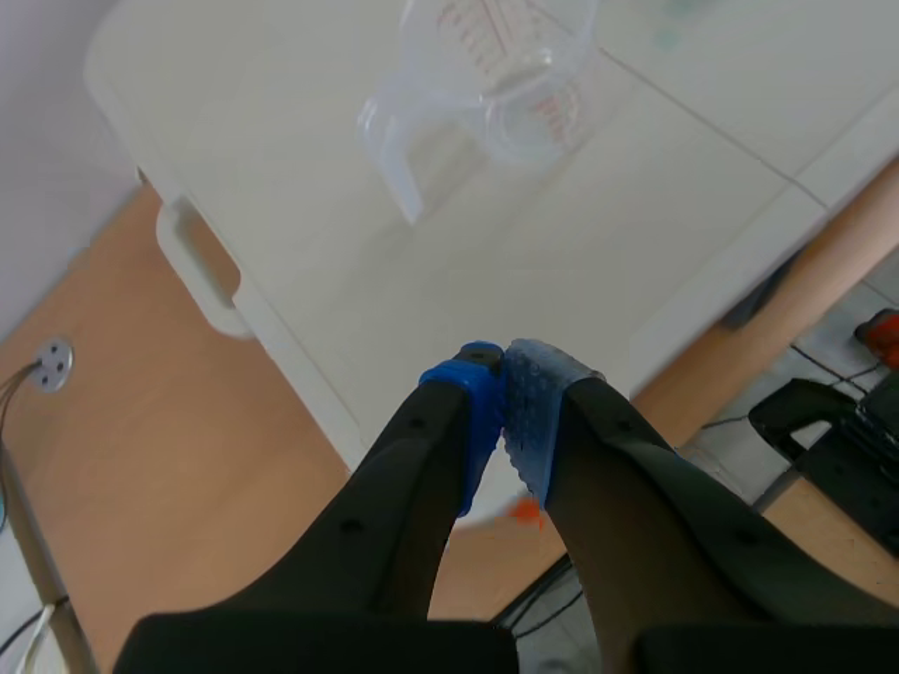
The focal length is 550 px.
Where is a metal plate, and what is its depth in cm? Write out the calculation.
Pixel: (54, 357)
Endpoints: (45, 392), (60, 338)
Size in the image = √((60 − 45)² + (392 − 338)²) = 56 px
True size ≈ 7.4 cm
Depth = focal length × true size ÷ size in the image = 550 × 7.4 ÷ 56 = 72.7 cm
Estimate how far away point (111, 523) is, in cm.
64.4
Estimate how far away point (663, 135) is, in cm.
29.5
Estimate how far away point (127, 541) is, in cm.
63.1
